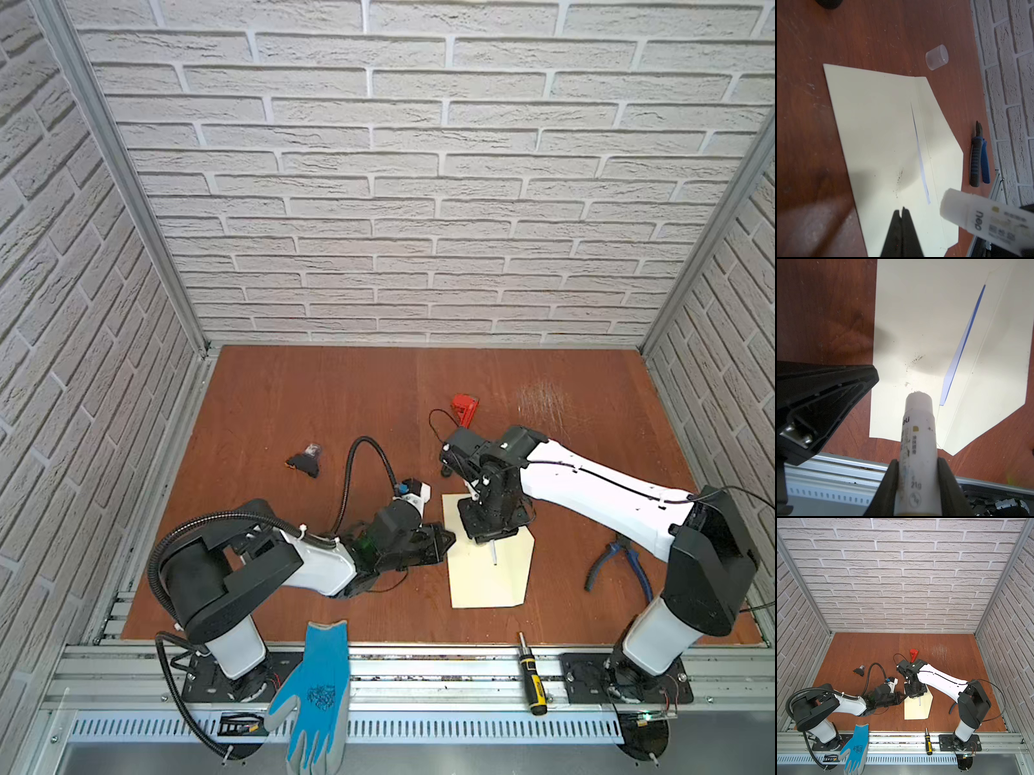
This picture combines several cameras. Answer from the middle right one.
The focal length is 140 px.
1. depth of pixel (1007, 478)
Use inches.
That's 9.5 in.
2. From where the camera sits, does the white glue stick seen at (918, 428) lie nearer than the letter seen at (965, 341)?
Yep.
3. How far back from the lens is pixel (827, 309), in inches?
That's 5.7 in.
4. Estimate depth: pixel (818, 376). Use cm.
Its depth is about 10.5 cm.
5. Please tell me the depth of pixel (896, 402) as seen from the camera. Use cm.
I'd estimate 18.7 cm.
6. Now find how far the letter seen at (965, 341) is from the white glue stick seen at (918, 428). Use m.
That's roughly 0.098 m.
